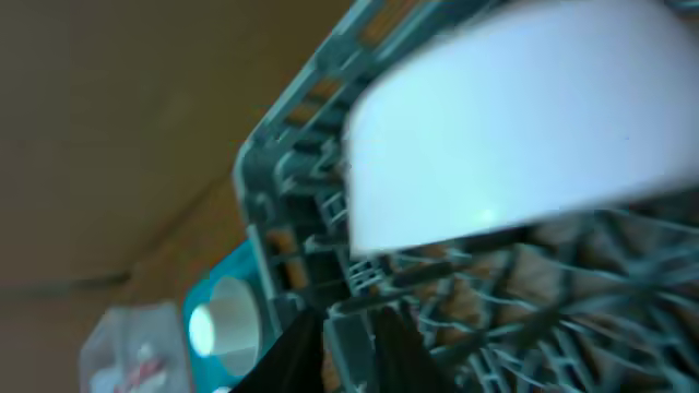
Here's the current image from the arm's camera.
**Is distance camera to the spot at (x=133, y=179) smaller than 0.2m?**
no

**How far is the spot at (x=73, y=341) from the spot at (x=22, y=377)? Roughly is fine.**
0.11m

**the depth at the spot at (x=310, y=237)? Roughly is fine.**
0.35m

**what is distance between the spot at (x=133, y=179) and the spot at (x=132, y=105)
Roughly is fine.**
0.16m

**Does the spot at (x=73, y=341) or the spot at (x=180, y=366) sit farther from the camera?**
the spot at (x=73, y=341)

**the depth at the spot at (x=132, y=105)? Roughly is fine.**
0.37m

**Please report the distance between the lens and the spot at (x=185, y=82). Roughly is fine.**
0.36m

